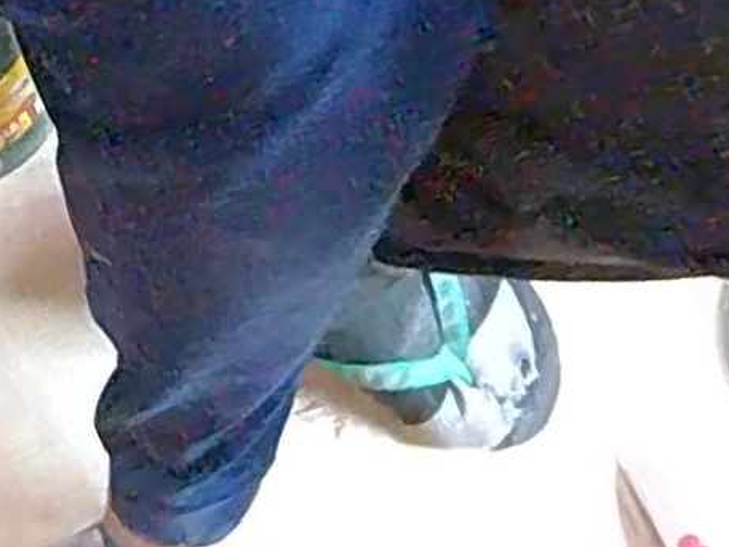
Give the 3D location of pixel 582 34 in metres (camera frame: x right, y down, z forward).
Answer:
(0.062, -0.069, 0.315)

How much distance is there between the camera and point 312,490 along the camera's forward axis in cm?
63.9

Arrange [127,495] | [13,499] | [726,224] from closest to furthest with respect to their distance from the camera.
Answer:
[726,224], [127,495], [13,499]

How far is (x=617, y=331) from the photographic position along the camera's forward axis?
2.176 ft

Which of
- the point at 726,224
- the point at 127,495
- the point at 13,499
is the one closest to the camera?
the point at 726,224

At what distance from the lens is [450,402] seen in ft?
2.015

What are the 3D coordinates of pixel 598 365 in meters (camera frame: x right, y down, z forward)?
(0.138, 0.054, 0.662)

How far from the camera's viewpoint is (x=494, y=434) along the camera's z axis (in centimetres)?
63.2

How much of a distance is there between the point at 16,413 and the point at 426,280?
25.0 cm

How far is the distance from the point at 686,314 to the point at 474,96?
36.5 cm

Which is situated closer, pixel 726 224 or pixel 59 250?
pixel 726 224

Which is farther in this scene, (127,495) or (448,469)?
(448,469)

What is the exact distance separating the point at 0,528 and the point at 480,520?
0.276m

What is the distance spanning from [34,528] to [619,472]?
341mm

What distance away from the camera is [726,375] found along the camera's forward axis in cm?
66.4

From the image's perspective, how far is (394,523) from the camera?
0.644 metres

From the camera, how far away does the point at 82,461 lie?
62.8 centimetres

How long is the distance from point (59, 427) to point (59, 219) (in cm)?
12.4

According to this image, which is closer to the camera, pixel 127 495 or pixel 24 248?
pixel 127 495

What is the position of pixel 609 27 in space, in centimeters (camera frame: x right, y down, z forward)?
(6.9, -6.9, 30.9)

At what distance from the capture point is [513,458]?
0.656 metres

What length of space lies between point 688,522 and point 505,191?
1.190 feet

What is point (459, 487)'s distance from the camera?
0.652m
